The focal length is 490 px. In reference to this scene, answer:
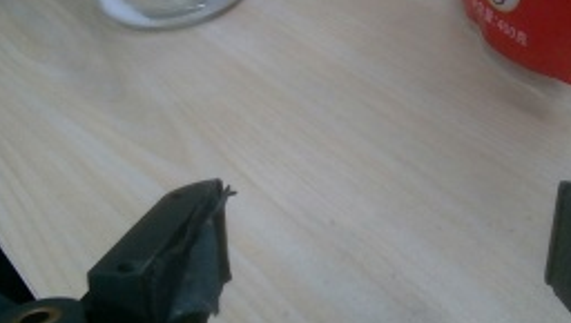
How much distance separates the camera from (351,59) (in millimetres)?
203

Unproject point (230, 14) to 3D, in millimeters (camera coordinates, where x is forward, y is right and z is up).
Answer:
(233, -25, 69)

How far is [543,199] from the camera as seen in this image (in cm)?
14.9

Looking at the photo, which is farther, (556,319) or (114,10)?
(114,10)

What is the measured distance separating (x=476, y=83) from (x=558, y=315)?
0.094m

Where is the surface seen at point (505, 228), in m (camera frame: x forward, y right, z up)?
(0.145, 0.069, -0.021)

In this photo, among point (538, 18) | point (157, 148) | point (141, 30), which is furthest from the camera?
point (141, 30)

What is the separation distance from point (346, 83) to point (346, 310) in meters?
0.094

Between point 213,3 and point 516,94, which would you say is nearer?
point 516,94

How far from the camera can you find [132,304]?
0.213 feet

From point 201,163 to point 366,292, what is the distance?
7.7 centimetres

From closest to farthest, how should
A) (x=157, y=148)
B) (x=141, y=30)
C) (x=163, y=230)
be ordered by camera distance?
(x=163, y=230) → (x=157, y=148) → (x=141, y=30)

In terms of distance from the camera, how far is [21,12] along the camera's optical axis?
25.7 cm

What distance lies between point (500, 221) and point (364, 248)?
4.4 cm

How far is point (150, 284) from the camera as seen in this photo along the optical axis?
6.5cm

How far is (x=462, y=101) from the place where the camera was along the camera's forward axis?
0.590 feet

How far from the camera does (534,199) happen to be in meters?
0.150

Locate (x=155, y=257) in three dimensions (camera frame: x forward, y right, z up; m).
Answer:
(0.068, -0.018, -0.013)

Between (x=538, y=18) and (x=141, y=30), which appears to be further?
(x=141, y=30)

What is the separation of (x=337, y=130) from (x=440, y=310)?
0.076 meters

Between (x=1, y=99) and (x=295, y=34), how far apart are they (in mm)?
126

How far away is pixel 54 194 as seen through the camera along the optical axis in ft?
0.594

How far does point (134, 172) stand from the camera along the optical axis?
182mm
